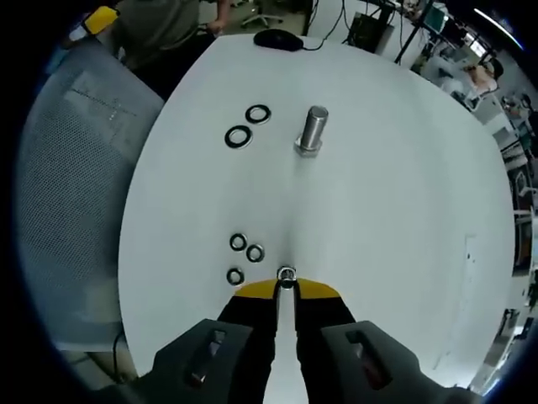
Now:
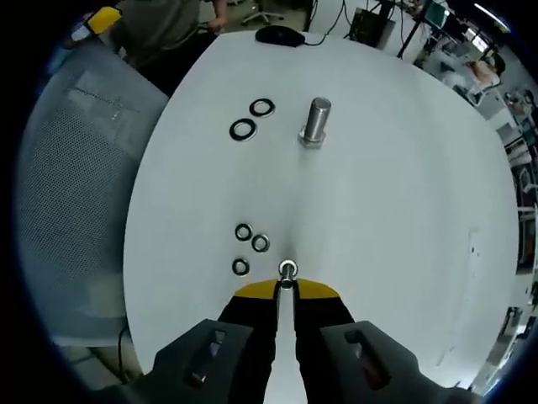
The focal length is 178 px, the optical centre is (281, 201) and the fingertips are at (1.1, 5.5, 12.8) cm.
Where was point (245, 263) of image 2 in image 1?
[239, 273]
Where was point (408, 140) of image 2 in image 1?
[406, 147]
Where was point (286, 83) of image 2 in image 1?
[284, 88]
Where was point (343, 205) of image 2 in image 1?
[339, 213]
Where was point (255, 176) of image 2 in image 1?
[250, 184]
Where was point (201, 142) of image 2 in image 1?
[196, 148]
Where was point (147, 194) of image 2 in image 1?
[142, 199]
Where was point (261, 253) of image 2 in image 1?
[256, 263]
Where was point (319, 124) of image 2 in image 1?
[315, 132]
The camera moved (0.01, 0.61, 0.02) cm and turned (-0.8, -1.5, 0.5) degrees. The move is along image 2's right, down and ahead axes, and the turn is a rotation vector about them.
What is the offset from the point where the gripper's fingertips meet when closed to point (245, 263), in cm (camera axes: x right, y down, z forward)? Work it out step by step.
Same point in image 1: (239, 273)
Lens distortion: small
Without the rotation = (239, 273) rotated by (0.8, 1.5, -0.5) degrees = (245, 270)
Shift in y = 270 - 263 = 7 px, too small to triangulate
Depth by eye ~ 17.7 cm
Right of the camera ~ -3.9 cm
Down from the camera ~ 6.5 cm
From the fingertips = (right, down, depth) - fingertips = (-3.9, 6.5, 17.7) - (1.1, 5.5, 12.8) = (-5.0, 1.0, 4.9) cm
Would the fingertips close on that exact spot? no
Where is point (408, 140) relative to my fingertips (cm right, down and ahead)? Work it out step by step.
Same point in image 1: (406, 147)
Lens distortion: too large to triangulate
Depth by eye ~ 21.4 cm
Right of the camera ~ 19.9 cm
Down from the camera ~ -9.4 cm
From the fingertips = (right, down, depth) - fingertips = (19.9, -9.4, 21.4) - (1.1, 5.5, 12.8) = (18.8, -14.9, 8.6) cm
Would the fingertips close on that exact spot? no
